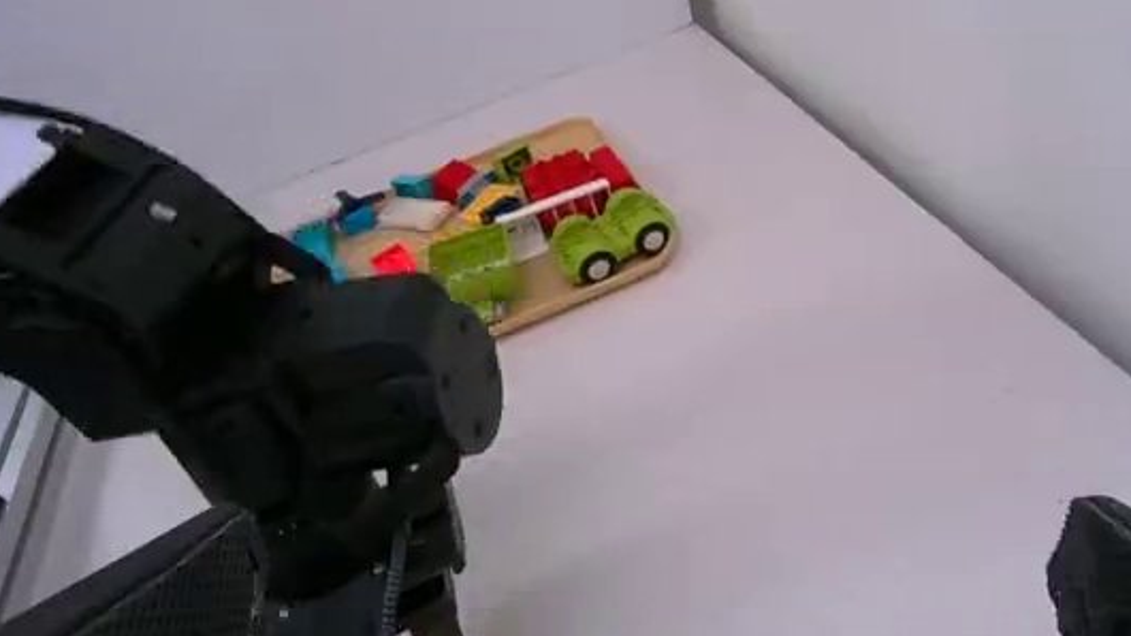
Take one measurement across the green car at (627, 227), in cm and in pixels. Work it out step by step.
Physical span ≈ 9.2 cm
Edges: (559, 261), (666, 208)
Span in the image = √((666 - 559)² + (261 - 208)²) = 119 px
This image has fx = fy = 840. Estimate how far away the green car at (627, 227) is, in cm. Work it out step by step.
Distance = focal length · physical span / span in the image = 840 · 9.2 / 119 = 64.9 cm
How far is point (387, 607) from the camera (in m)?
0.32
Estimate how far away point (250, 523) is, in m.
0.10
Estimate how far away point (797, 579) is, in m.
0.43
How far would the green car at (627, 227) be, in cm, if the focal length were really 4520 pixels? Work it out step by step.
Distance = focal length · physical span / span in the image = 4520 · 9.2 / 119 = 349.4 cm
